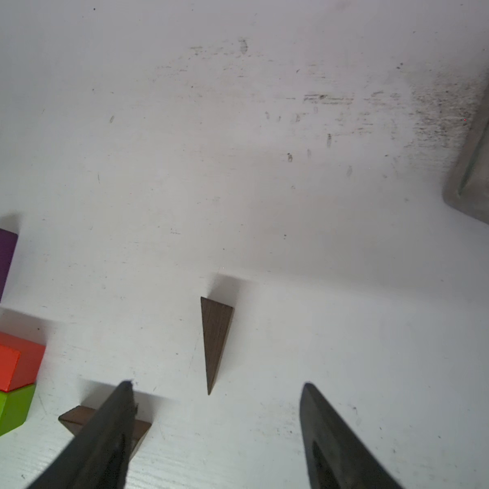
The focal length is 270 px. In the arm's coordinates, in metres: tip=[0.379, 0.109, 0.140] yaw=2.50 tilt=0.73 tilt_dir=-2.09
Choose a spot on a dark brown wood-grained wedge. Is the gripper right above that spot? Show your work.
Dark brown wood-grained wedge: pixel (216, 313)
Going straight down, the gripper lands at: (228, 354)
Error right in the image ≈ -0.007 m
Error up in the image ≈ 0.031 m
Image right, in the arm's axes = (cos(yaw), sin(yaw)) = (cos(2.50), sin(2.50)) = (-0.801, 0.598)
Image up, in the arm's axes = (-sin(yaw), cos(yaw)) = (-0.598, -0.801)
Move = error right × image right + error up × image up = -0.007 × (-0.801, 0.598) + 0.031 × (-0.598, -0.801) = (-0.013, -0.029) m
New position = tip + move = (0.379, 0.109) + (-0.013, -0.029) = (0.366, 0.080) m
Distance to move = √((-0.013)² + (-0.029)²) = 0.032 m
Lined up (within 0.02 m)? 0.032 ≥ 0.02, so no
